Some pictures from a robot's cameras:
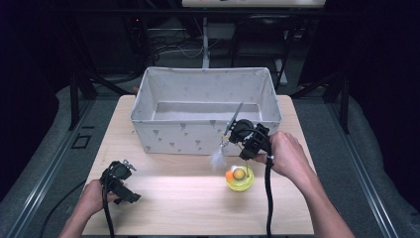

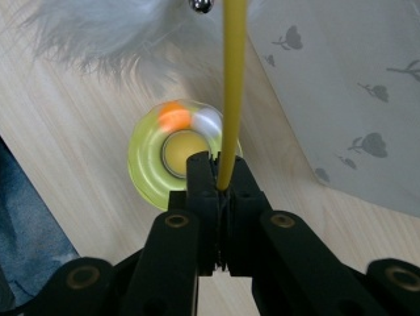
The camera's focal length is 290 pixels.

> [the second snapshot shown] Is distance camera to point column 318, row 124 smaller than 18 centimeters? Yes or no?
No
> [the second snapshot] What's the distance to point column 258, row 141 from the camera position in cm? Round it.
31 centimeters, roughly.
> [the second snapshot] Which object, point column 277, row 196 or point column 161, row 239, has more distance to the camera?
Point column 277, row 196, it's more distant.
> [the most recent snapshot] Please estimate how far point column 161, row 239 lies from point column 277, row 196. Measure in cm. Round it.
~27 centimeters
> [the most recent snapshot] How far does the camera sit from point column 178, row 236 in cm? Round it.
Somewhere near 7 centimeters.
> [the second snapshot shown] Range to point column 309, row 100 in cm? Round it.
Somewhere near 25 centimeters.
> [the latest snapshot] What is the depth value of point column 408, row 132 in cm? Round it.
17 centimeters from the camera.
